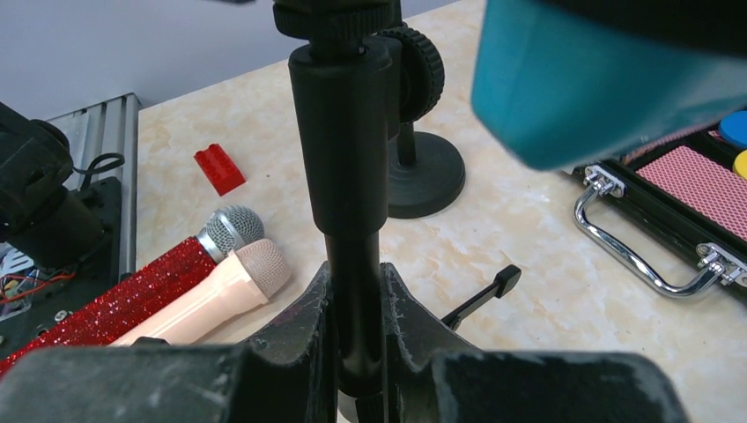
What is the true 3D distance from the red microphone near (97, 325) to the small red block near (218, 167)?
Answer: around 189 millimeters
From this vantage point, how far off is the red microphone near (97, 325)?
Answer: around 282 millimeters
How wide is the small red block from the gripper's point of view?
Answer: around 31 millimeters
